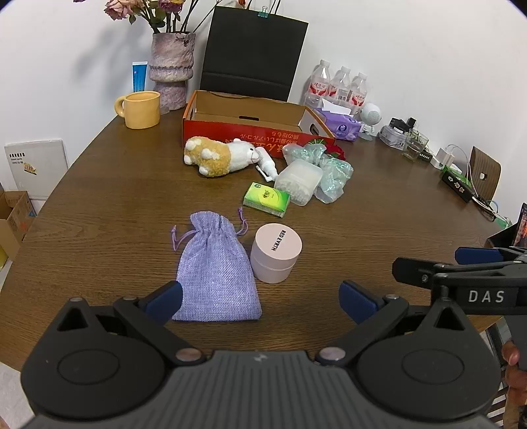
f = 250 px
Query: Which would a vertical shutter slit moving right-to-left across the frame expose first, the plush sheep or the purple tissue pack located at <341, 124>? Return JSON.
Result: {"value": "the purple tissue pack"}
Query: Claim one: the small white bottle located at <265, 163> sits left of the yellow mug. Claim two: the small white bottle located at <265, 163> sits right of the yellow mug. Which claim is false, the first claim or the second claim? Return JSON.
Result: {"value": "the first claim"}
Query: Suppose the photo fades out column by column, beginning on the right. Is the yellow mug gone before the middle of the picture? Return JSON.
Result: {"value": "no"}
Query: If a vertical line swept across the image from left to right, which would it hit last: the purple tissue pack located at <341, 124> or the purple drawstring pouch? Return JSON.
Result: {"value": "the purple tissue pack"}
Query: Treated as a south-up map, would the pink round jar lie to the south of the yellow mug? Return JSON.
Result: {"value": "no"}
